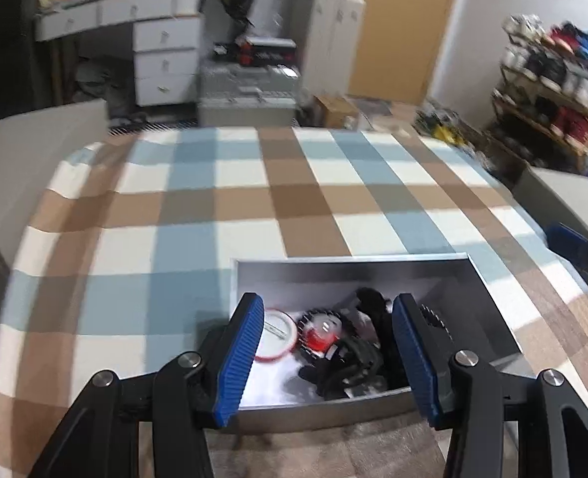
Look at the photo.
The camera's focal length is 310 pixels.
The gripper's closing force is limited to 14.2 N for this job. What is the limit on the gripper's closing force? The closing force is limited to 14.2 N.
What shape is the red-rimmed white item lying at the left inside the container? It is round, like a disc.
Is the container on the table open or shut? Open
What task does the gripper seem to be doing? Picking items from a box
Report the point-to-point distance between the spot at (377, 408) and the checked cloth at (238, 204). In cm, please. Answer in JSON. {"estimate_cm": 24.9}
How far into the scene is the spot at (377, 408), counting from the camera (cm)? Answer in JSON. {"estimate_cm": 15.1}
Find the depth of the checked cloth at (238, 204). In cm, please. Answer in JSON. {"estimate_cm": 33.1}
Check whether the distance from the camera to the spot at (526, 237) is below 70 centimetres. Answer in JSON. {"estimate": true}
